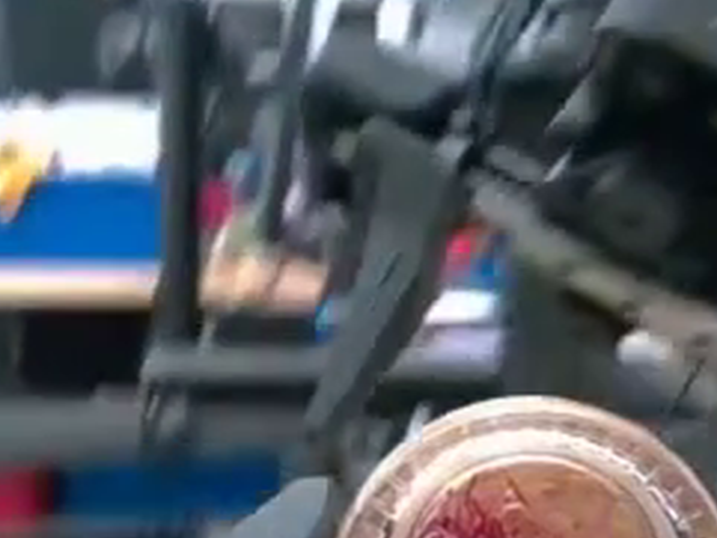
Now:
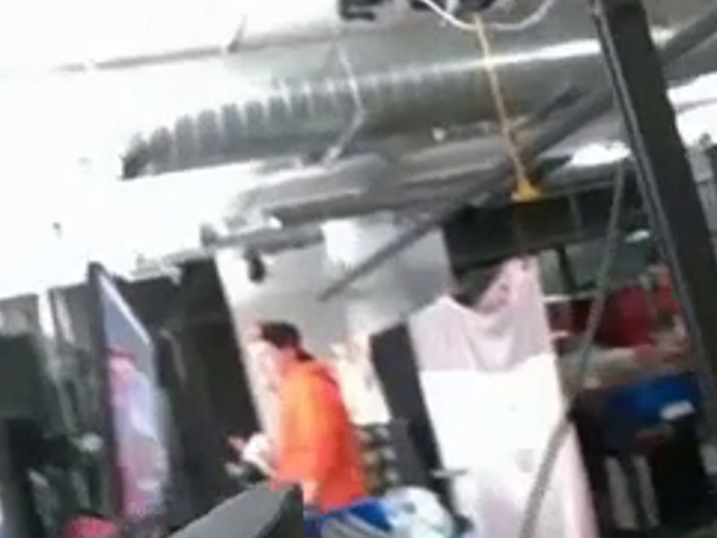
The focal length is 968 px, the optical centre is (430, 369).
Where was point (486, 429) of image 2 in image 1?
hidden
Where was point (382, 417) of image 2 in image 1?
hidden
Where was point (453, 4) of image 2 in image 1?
out of view
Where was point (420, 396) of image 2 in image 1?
hidden
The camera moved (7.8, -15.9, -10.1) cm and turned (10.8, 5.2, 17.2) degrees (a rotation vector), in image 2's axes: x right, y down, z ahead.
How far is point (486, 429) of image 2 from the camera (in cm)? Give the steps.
Same point in image 1: hidden, so can't triangulate
Estimated depth ≈ 474.5 cm
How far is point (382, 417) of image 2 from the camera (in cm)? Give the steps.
Same point in image 1: hidden, so can't triangulate
Estimated depth ≈ 558.0 cm
